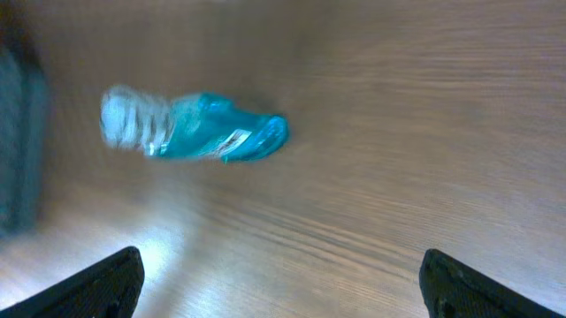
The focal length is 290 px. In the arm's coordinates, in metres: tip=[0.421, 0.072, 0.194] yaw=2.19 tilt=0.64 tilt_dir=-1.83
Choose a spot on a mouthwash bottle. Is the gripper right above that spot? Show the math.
Mouthwash bottle: pixel (193, 128)
Going straight down, the gripper lands at: (372, 204)
Error right in the picture ≈ -0.104 m
Error up in the picture ≈ 0.062 m
Picture right, in the arm's axes = (cos(yaw), sin(yaw)) = (cos(2.19), sin(2.19)) = (-0.580, 0.814)
Picture up, in the arm's axes = (-sin(yaw), cos(yaw)) = (-0.814, -0.580)
Move = error right × picture right + error up × picture up = -0.104 × (-0.580, 0.814) + 0.062 × (-0.814, -0.580) = (0.010, -0.121) m
Goal = tip + move = (0.421, 0.072) + (0.010, -0.121) = (0.431, -0.049) m
Length of the move = √(0.010² + (-0.121)²) = 0.121 m
Lined up (within 0.02 m)? 0.121 ≥ 0.02, so no
